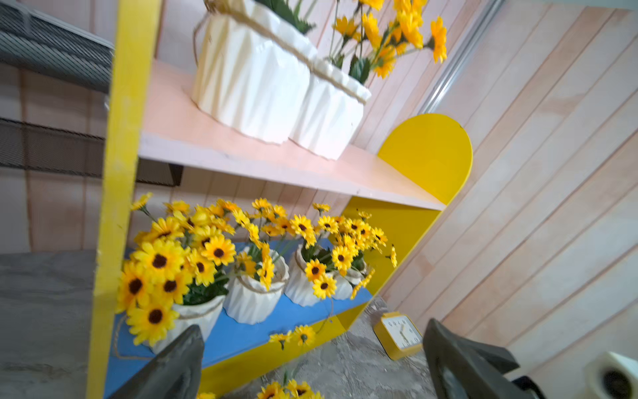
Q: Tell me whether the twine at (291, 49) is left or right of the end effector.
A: left
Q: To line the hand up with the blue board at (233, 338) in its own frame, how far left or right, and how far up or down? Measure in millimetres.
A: left: 113 mm, down: 213 mm
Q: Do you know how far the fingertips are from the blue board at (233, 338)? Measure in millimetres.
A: 279 mm
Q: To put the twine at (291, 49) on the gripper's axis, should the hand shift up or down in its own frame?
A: up
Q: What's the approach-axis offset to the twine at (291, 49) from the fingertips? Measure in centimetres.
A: 12.9 cm
